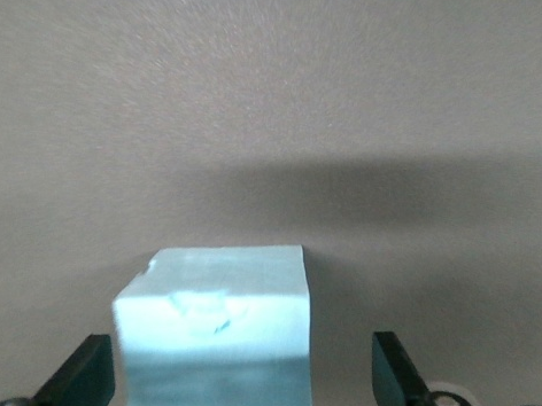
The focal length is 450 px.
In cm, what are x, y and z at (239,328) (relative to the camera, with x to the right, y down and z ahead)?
(-0.9, 3.7, 13.1)

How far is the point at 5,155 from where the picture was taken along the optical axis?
183 mm

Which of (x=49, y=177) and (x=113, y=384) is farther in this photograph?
(x=49, y=177)

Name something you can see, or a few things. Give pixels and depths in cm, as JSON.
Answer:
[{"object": "small sky-blue matte foam cube", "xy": [217, 354], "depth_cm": 13.3}]

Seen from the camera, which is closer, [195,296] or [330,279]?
[195,296]

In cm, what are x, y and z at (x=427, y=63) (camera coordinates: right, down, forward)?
(6.1, -5.5, 17.3)

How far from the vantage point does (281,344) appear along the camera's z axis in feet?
0.43

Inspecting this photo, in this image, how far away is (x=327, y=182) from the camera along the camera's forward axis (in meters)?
0.18

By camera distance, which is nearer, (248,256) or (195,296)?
(195,296)

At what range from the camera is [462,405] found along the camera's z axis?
0.343 feet

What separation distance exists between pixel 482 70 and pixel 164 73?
0.13 meters

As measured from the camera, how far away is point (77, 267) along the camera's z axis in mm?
189

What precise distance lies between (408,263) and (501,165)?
0.178 feet

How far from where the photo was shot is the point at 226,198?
0.18m

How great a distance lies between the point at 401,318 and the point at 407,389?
0.07m

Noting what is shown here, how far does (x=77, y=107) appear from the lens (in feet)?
0.59

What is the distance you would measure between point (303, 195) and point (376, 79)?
5.4 cm

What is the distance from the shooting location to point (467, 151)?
177mm
